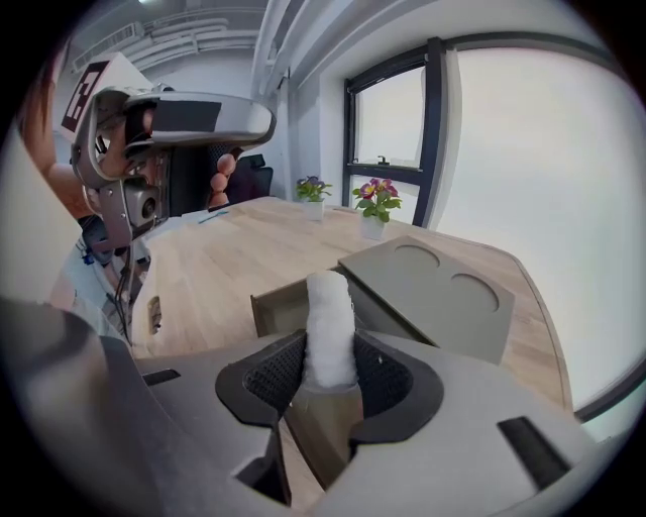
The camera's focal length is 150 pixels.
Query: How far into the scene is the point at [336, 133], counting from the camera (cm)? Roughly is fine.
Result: Around 117 cm
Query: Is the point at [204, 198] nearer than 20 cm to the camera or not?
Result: Yes
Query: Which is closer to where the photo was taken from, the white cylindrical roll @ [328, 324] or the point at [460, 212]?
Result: The white cylindrical roll @ [328, 324]
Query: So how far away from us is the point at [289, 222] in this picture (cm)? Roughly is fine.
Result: Around 51 cm
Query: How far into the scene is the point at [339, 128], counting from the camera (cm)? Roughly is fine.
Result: Around 115 cm
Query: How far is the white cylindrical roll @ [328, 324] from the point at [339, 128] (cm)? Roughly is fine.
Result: Around 161 cm
